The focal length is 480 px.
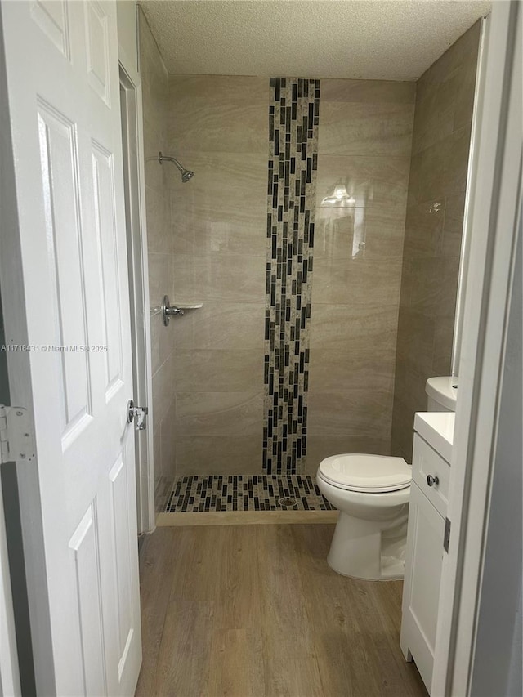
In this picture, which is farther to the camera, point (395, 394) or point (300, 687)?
point (395, 394)

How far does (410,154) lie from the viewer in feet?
9.59

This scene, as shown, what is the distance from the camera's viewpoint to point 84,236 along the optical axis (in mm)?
1017

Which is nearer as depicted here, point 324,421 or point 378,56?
point 378,56

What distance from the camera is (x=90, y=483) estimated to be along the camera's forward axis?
1064 millimetres

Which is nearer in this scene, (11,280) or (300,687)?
(11,280)

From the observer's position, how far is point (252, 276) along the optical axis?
3.01 meters

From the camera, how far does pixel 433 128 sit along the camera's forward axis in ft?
8.44

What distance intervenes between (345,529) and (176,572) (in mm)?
785

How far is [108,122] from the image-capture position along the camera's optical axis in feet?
3.94

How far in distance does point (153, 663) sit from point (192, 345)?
178cm

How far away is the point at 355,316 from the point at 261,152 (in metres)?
1.16

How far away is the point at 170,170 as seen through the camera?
2812 millimetres

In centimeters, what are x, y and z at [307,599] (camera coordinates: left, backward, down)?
(-19, -202, 105)

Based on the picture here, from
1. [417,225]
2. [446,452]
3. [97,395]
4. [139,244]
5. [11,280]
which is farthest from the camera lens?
[417,225]

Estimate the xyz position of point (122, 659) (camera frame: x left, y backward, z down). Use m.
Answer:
(0.40, -1.39, 0.90)

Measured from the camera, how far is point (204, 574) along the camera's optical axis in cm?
217

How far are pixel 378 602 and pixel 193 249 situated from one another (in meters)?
2.12

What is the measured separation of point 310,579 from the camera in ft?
7.04

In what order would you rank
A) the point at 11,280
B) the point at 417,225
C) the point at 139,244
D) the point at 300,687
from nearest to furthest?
the point at 11,280
the point at 300,687
the point at 139,244
the point at 417,225

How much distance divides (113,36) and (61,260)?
0.72 meters

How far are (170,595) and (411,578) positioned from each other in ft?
3.30

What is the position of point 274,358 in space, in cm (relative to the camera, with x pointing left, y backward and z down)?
(-8, -312, 6)
